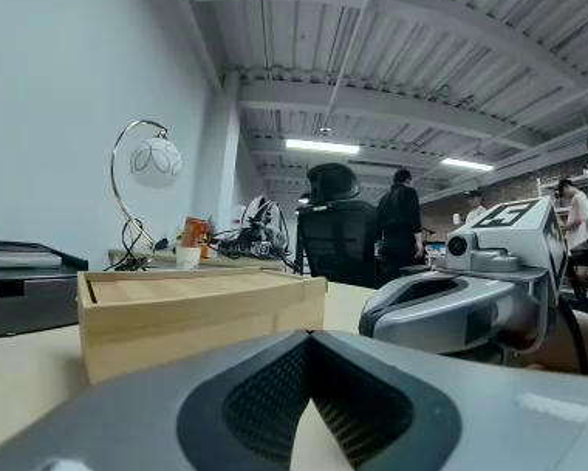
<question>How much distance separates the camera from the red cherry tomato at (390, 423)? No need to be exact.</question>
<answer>I can't spot any red cherry tomato.</answer>
<question>Point to any box, then give the depth in mm.</question>
<answer>(200, 318), 155 millimeters</answer>
